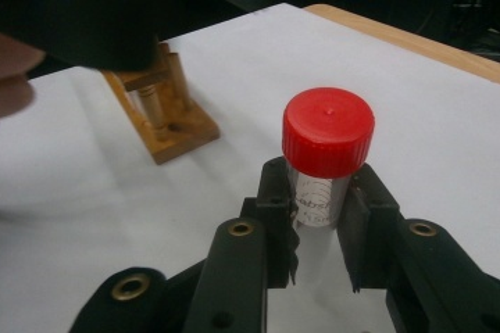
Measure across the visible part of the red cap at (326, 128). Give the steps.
Physical span ≈ 1.9 cm
Opposite edges: (317, 177), (335, 88)
Span in the image = √((335 − 317)² + (177 − 88)²) = 91 px
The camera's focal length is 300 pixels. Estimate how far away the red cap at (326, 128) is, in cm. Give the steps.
Distance = focal length × physical span / span in the image = 300 × 1.9 / 91 = 6.3 cm
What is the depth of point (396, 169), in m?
0.264
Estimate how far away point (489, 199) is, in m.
0.237
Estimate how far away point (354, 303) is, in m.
0.187
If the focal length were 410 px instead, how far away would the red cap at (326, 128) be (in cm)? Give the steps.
Distance = focal length × physical span / span in the image = 410 × 1.9 / 91 = 8.6 cm
